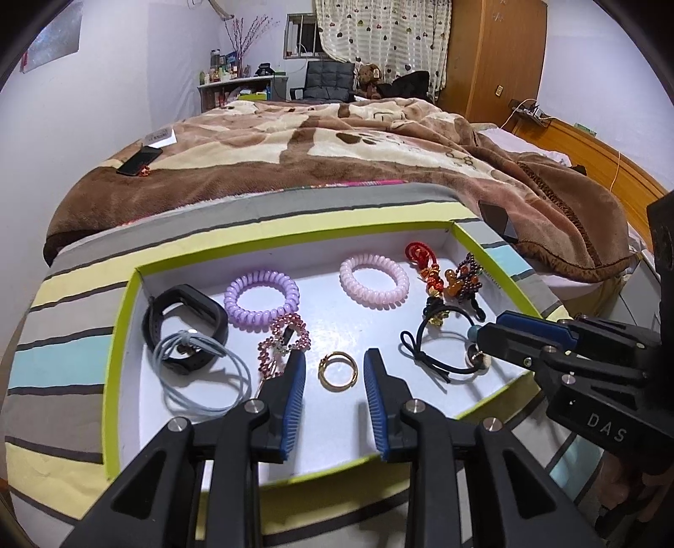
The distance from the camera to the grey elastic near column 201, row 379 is 134 millimeters.
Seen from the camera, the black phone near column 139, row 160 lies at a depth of 517 millimeters.
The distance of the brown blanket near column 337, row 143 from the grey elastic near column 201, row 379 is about 702 millimeters.
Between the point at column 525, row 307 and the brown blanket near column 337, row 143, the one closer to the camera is the point at column 525, row 307.
